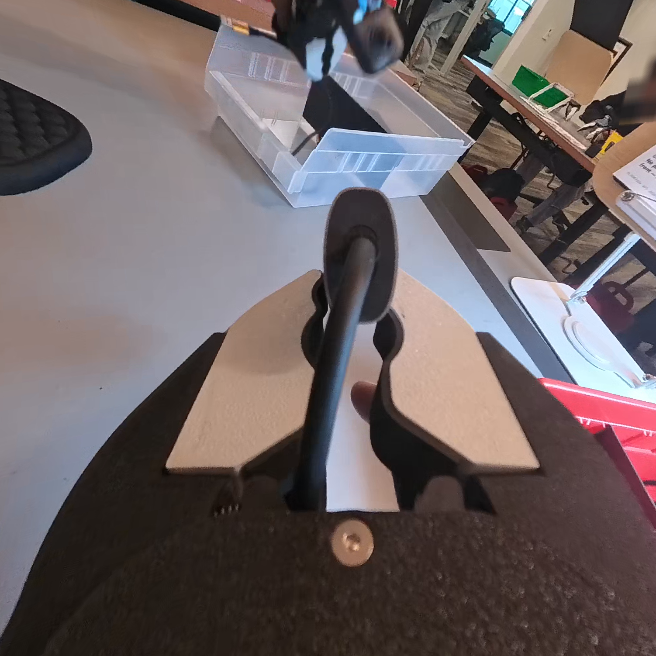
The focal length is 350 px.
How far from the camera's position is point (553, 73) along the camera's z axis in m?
1.656

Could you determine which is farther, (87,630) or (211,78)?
(211,78)

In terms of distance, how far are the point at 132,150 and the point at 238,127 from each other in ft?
0.397

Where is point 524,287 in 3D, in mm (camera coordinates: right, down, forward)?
(281, -60, 474)

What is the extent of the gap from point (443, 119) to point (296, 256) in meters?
0.341

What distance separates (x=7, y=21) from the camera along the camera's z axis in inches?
15.28

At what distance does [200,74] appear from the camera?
1.592 feet

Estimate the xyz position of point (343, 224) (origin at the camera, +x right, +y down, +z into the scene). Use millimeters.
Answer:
(4, -23, 75)

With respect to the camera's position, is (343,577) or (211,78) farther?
(211,78)

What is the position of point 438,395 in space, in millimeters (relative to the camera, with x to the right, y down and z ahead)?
(25, 14, 76)

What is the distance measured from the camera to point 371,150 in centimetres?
35.3

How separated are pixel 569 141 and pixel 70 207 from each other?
187.8 centimetres

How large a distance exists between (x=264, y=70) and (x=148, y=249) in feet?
1.005

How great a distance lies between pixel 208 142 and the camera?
15.55 inches

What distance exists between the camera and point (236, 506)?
0.223ft

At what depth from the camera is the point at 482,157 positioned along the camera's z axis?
10.671ft

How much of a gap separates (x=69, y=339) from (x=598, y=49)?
224.3 centimetres

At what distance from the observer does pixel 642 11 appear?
10.517 feet

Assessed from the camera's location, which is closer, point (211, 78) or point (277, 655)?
point (277, 655)

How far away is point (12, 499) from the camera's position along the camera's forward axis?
17.9 cm

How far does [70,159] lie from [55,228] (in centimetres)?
7.3
